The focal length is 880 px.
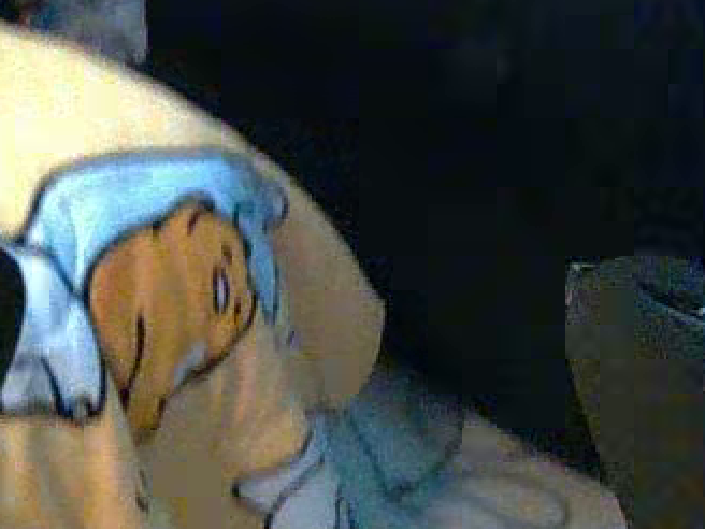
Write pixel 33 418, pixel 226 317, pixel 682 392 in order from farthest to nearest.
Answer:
pixel 226 317, pixel 33 418, pixel 682 392

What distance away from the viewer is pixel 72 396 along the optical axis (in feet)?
1.522

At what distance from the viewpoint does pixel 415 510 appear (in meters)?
0.986

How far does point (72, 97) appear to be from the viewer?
0.563 m

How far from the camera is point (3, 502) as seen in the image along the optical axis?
0.436 meters

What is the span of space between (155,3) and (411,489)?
2.157 feet

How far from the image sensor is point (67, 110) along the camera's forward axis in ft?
1.814

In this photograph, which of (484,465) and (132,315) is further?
(484,465)

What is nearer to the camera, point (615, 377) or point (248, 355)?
point (615, 377)

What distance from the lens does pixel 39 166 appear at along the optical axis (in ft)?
1.678

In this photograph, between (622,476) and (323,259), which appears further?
(323,259)

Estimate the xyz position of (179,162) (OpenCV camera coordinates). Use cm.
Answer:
(-11.3, -6.6, 56.1)

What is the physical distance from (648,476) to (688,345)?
16 millimetres

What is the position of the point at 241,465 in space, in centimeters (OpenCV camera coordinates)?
(-7.6, 13.7, 60.2)

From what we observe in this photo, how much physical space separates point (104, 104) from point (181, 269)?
12.7cm

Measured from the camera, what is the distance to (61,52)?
610 millimetres

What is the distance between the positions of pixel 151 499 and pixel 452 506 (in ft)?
1.747

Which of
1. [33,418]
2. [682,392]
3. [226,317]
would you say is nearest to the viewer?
[682,392]

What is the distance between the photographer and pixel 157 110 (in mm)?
584

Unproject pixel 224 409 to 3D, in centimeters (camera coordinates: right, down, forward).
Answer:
(-8.5, 9.6, 58.1)

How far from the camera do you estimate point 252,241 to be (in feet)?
1.946

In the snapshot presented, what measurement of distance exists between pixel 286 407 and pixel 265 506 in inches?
2.83

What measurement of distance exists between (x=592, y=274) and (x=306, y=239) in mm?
589
